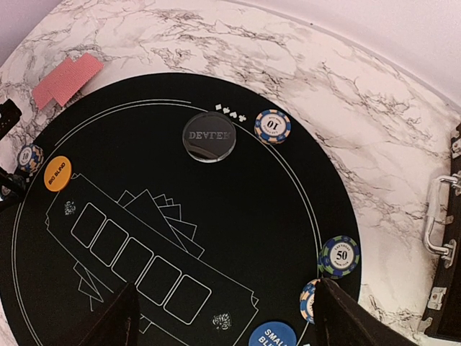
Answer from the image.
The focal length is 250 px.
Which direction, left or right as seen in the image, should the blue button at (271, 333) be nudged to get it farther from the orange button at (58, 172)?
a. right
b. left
a
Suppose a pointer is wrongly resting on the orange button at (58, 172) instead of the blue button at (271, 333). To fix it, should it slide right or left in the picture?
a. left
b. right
b
